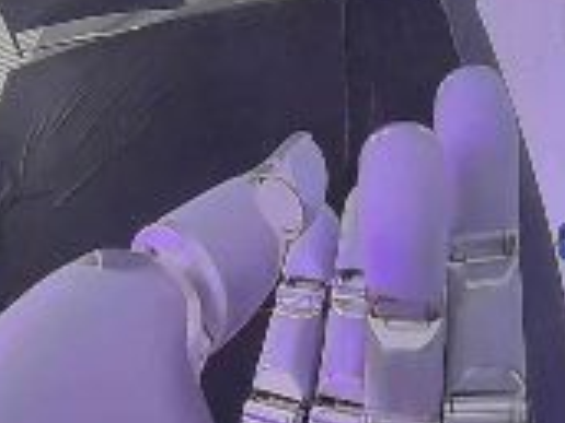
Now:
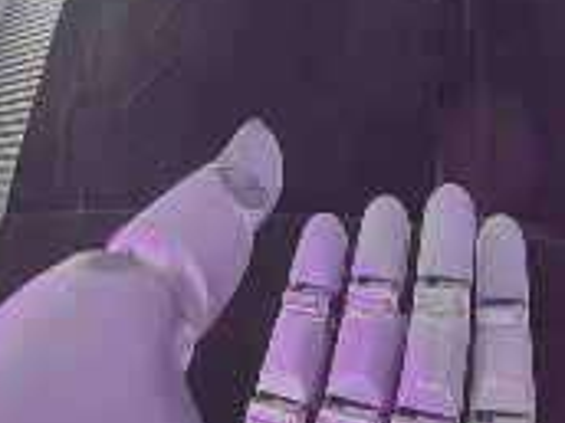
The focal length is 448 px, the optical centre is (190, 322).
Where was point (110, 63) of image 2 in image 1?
[39, 167]
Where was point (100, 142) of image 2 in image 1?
[29, 244]
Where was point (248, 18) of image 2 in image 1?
[170, 124]
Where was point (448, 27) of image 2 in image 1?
[355, 126]
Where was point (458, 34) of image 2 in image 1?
[365, 131]
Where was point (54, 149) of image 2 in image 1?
out of view
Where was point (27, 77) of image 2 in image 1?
out of view
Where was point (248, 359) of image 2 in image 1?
out of view
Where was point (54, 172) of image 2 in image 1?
out of view
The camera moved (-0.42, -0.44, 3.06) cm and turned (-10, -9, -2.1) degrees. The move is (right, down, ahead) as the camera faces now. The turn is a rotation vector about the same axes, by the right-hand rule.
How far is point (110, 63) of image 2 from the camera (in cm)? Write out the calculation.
Same point in image 1: (39, 167)
Lens distortion: too large to triangulate
Estimated depth ~ 102.5 cm
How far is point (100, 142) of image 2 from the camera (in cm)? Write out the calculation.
Same point in image 1: (29, 244)
Lens distortion: too large to triangulate
Estimated depth ~ 95.1 cm
